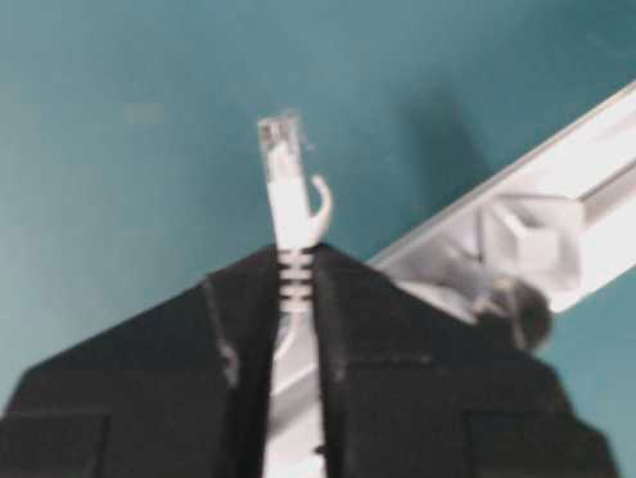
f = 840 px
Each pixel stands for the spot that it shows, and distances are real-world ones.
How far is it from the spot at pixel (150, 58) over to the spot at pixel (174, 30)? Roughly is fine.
9 mm.
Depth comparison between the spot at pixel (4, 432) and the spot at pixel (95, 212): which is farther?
The spot at pixel (95, 212).
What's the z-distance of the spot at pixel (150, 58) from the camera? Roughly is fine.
211 mm.
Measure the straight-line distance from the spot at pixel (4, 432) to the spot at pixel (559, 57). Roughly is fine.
169 mm.
